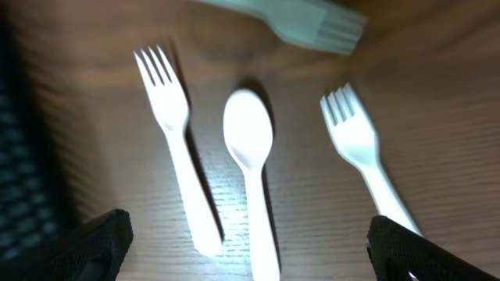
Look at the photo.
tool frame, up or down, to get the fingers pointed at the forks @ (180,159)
You'd move down.
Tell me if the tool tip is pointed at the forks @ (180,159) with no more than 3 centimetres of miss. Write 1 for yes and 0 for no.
0
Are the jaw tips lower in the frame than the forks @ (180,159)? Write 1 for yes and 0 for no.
1.
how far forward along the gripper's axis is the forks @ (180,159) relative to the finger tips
Something like 96 millimetres.
